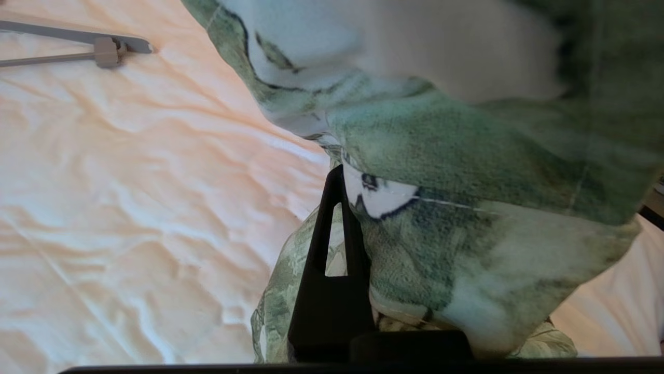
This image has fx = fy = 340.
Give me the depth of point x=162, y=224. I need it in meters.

Approximately 0.361 meters

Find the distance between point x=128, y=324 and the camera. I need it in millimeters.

Approximately 306 millimeters

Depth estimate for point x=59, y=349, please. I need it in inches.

Approximately 11.3 inches

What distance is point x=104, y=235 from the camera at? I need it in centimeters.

Approximately 34.5 centimeters

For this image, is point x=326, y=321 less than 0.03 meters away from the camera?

No

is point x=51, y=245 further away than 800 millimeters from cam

No

